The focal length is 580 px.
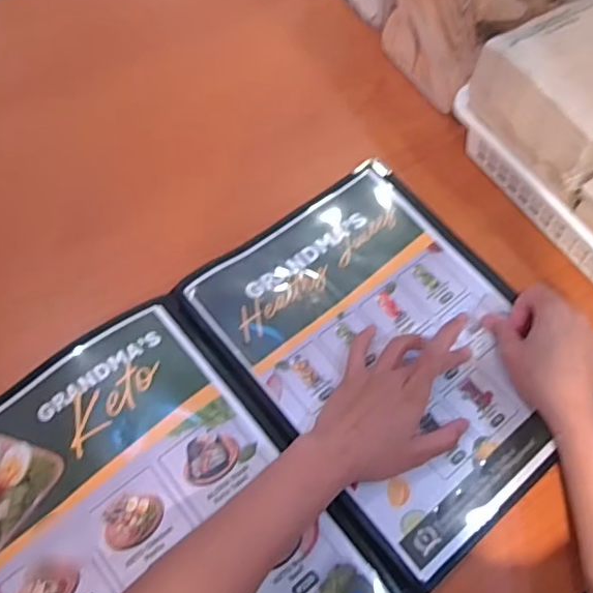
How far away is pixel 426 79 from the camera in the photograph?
59.8 cm

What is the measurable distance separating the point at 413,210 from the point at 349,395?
0.651 feet

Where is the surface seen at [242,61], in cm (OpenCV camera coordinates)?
(-5.5, -25.6, 65.6)

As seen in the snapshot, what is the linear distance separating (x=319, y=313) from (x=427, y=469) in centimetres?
15.9

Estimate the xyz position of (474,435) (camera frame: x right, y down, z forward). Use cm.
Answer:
(14.3, 11.2, 44.9)

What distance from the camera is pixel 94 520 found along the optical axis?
1.419 ft

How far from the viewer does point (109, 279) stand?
551 mm

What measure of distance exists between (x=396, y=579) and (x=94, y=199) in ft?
1.439

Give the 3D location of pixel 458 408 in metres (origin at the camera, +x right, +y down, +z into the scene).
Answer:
(0.134, 0.092, 0.460)

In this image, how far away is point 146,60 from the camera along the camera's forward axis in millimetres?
666

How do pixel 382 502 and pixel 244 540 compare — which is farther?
pixel 382 502

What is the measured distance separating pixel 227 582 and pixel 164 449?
135 millimetres

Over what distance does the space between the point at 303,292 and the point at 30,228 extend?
0.852ft

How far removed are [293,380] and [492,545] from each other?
0.198 metres

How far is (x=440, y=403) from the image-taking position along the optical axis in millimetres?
463

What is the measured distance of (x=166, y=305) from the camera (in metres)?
0.506

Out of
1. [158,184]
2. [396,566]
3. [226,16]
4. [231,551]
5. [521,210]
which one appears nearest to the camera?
[231,551]

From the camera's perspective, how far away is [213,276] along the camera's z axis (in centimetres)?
52.1

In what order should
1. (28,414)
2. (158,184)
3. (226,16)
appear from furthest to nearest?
(226,16) → (158,184) → (28,414)

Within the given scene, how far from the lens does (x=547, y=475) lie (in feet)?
1.413

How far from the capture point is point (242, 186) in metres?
0.594

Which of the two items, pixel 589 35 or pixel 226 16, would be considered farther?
pixel 226 16

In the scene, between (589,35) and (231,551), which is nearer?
(231,551)
